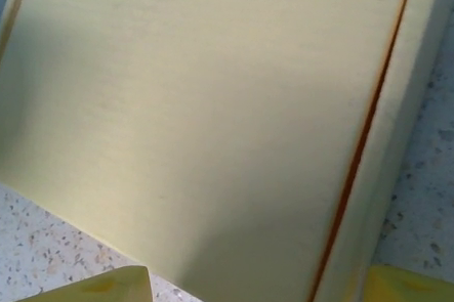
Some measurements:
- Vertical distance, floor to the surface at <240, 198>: 4.0 cm
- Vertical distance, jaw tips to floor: 4.1 cm
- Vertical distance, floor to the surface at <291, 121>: 4.0 cm
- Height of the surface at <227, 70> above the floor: 4.0 cm
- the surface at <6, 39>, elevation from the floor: 4.2 cm
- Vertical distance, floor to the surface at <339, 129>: 3.9 cm
